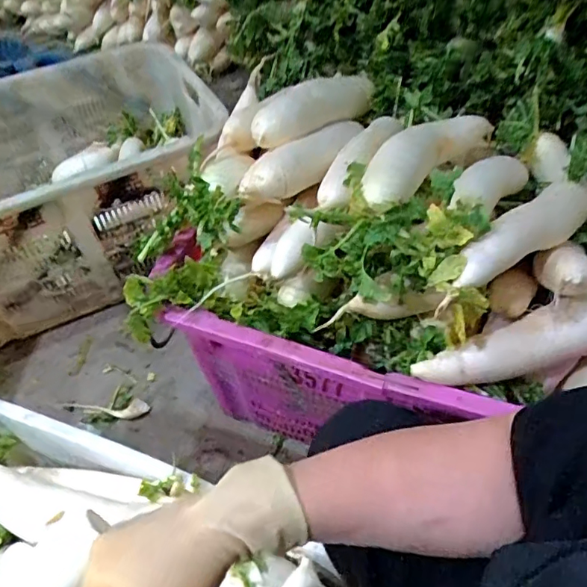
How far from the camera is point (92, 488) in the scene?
0.652 meters

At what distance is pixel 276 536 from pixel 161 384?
2.400 feet

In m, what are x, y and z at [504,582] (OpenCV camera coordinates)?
(0.122, 0.167, 0.302)

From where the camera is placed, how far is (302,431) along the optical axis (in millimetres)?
840

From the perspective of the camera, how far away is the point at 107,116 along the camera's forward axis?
117.0 centimetres

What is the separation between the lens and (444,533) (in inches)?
13.50

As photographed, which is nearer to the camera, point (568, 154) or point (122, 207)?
point (568, 154)

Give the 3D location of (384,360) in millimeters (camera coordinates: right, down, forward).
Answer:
(118, 86, 673)

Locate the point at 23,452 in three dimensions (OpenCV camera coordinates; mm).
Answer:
(-386, 227, 745)

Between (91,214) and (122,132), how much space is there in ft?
1.141

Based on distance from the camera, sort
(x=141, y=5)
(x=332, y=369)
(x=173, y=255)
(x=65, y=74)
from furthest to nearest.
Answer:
(x=141, y=5)
(x=65, y=74)
(x=173, y=255)
(x=332, y=369)

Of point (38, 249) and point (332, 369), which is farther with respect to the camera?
point (38, 249)

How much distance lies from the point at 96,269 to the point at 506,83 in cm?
87.0

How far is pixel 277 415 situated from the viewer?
0.840 meters

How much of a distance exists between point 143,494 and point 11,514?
0.488 feet

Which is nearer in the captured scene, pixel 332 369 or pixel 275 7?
pixel 332 369

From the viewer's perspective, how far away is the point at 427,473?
13.85 inches

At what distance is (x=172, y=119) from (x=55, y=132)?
0.268 meters

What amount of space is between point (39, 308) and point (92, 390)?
0.196 meters

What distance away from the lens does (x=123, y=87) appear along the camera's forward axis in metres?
1.141

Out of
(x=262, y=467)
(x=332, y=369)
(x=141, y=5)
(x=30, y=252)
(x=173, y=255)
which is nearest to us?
(x=262, y=467)

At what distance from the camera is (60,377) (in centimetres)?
101.6

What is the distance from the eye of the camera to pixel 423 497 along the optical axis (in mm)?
345
